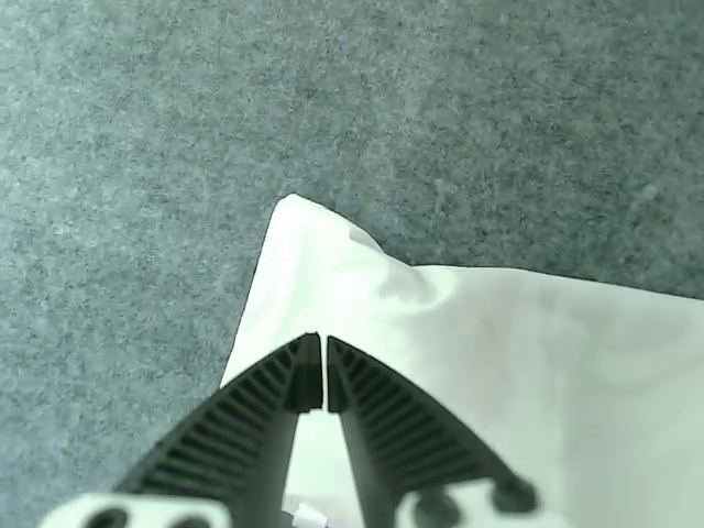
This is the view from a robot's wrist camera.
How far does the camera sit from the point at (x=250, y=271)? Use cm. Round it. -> ~24 centimetres
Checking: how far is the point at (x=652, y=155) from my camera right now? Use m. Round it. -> ~0.25 metres
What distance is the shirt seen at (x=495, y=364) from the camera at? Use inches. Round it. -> ~9 inches
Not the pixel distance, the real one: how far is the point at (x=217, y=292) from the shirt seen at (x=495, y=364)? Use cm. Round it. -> ~14 centimetres
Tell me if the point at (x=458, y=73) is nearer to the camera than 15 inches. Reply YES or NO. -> YES
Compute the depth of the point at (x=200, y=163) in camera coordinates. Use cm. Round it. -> ~25 centimetres
